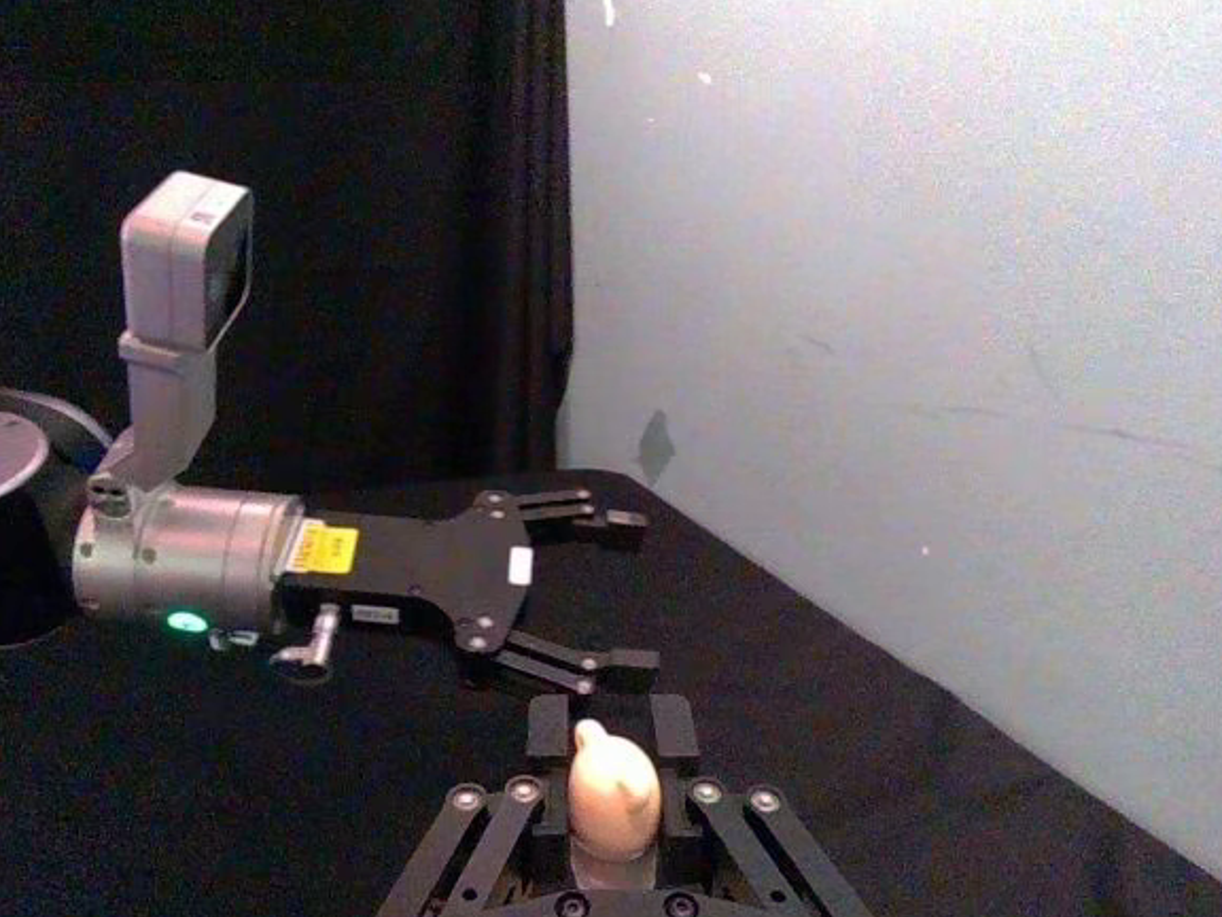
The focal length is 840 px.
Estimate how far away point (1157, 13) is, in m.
0.360
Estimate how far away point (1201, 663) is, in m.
0.370
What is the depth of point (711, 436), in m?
0.720
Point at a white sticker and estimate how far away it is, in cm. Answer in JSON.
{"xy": [516, 563], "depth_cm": 33.9}
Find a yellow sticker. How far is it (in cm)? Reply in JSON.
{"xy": [332, 552], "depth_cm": 33.2}
